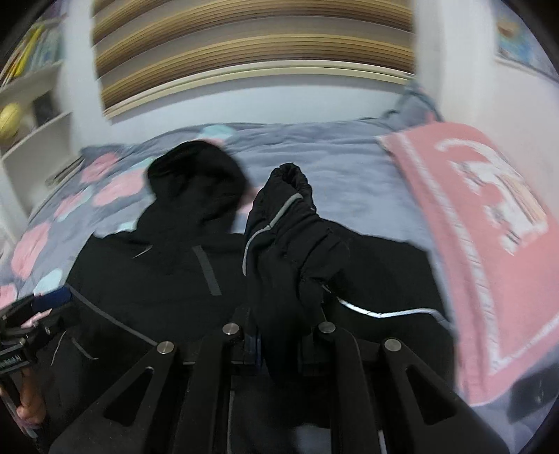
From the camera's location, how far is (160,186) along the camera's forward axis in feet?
1.477

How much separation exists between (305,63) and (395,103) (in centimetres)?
38.9

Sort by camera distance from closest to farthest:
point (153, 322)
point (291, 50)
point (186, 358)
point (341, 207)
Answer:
1. point (186, 358)
2. point (153, 322)
3. point (341, 207)
4. point (291, 50)

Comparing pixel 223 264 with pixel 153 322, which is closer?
pixel 153 322

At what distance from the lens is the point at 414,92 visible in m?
0.526

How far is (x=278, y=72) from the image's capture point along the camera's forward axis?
0.616 metres

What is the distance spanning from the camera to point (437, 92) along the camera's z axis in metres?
0.458

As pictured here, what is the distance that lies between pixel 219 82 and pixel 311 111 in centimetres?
38.2

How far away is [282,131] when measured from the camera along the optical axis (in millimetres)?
705

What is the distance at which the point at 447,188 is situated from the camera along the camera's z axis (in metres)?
0.337

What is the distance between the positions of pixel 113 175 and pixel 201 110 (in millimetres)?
464

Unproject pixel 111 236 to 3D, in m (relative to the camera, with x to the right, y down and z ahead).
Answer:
(-0.388, 0.010, 0.390)

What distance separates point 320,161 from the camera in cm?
57.0

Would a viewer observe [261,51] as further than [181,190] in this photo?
Yes

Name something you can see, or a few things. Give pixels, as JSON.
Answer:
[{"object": "pink cushion", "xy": [489, 227]}]

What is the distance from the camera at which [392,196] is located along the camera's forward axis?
439 mm

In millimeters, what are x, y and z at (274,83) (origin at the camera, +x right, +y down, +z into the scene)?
(-16, -556, 669)

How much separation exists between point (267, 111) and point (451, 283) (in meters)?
0.814
